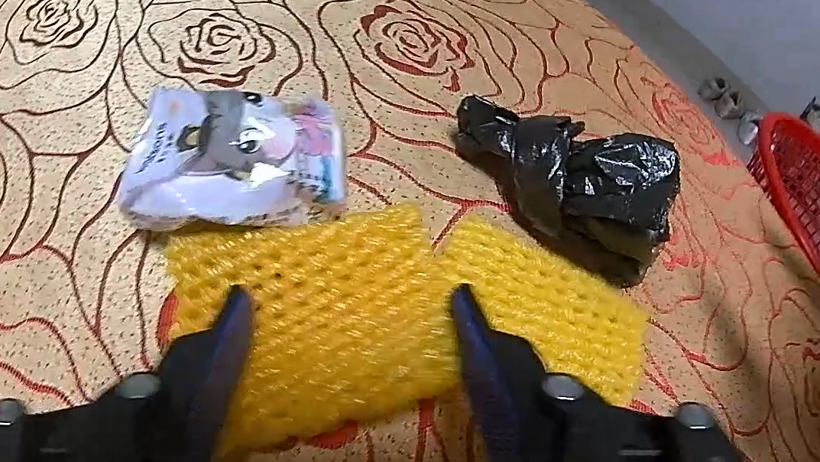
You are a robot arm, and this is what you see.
> If the white snack wrapper were pushed to the right in the image, would it end up nearer the photo's centre?
yes
> Which side edge of the image is the white snack wrapper close to, left or right?
left
